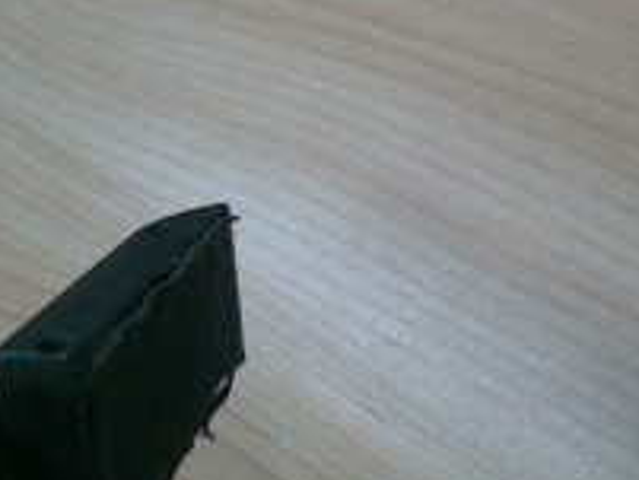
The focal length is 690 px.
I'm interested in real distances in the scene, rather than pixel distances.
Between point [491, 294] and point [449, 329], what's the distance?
1.2 centimeters
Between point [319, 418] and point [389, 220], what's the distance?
4.7 centimeters
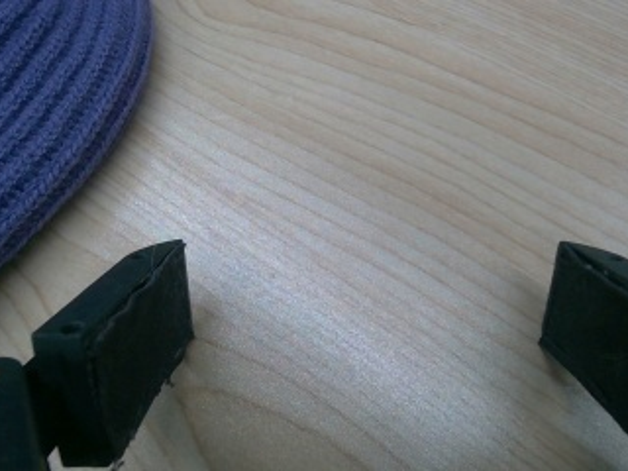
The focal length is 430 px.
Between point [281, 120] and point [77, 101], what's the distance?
5.5 centimeters
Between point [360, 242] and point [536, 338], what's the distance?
4.8 centimeters
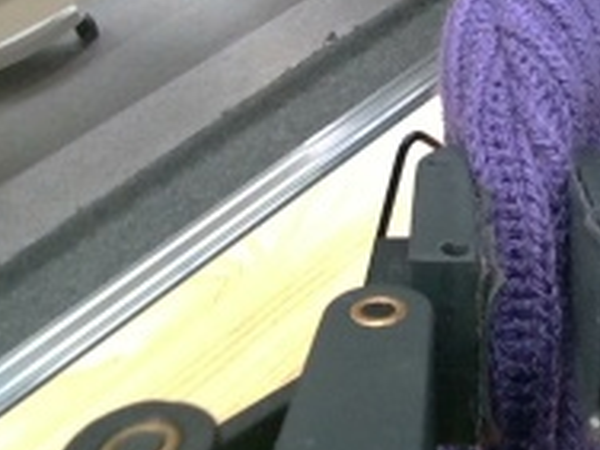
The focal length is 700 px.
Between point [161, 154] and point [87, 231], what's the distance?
20.2 centimeters
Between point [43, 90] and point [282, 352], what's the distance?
147.2 centimeters
